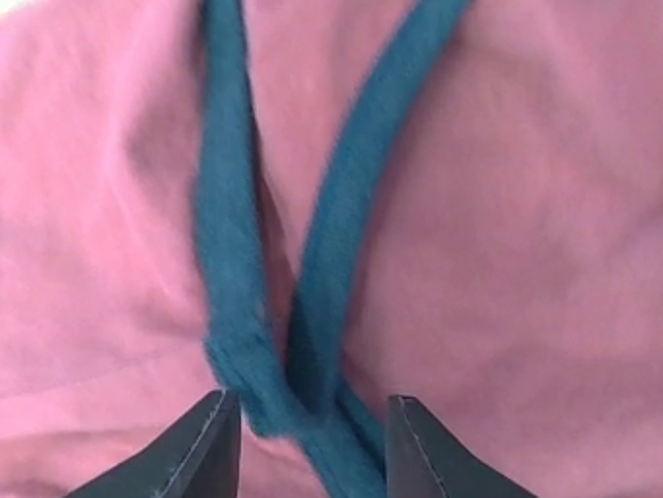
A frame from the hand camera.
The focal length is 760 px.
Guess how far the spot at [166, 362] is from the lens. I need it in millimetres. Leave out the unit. 202
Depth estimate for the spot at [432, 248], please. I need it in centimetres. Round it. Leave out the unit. 20
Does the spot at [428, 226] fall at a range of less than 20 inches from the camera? Yes.
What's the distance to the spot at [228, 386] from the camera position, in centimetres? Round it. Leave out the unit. 19
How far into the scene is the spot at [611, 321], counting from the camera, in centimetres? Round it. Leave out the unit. 19
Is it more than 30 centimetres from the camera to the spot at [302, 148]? No.
